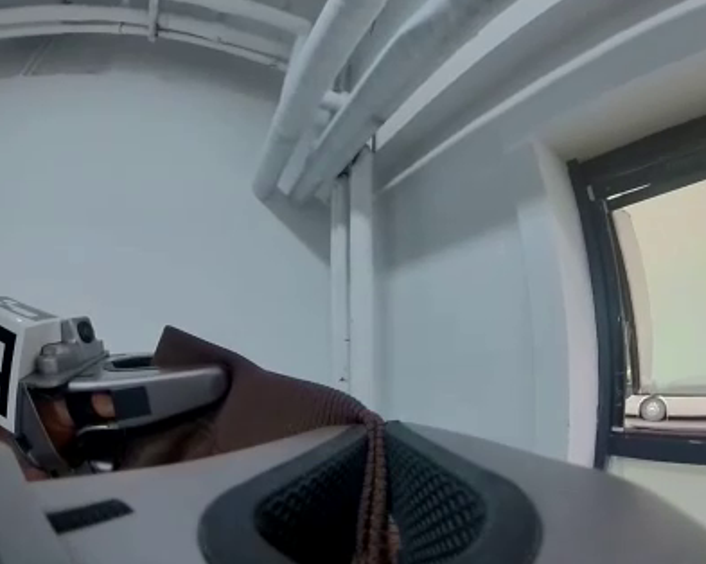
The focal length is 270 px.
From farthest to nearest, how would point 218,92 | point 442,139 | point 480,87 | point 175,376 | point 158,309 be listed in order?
1. point 218,92
2. point 158,309
3. point 442,139
4. point 480,87
5. point 175,376

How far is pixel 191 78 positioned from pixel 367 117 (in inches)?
50.77

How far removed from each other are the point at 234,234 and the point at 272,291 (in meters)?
0.345

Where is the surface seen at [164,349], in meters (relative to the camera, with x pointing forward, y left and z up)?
(0.186, 0.146, -0.050)

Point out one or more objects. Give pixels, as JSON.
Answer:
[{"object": "garment", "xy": [374, 509]}]

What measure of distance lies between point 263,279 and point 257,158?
68.3cm

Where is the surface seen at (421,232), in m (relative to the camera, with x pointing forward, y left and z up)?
(1.033, -0.265, 0.195)

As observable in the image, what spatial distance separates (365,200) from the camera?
3.466 ft

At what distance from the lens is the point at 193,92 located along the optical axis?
128.5 cm

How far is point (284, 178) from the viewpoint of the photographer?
4.716 feet

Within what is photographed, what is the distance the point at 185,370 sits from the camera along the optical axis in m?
0.155

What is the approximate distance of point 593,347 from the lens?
1.943ft

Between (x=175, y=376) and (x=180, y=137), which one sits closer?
(x=175, y=376)

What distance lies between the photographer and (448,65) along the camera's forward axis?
0.669 meters

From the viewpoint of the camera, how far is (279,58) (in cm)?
125.3

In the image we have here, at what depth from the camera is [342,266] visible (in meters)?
1.141

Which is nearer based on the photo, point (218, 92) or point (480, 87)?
point (480, 87)

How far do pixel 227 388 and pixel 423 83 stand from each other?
2.830 feet
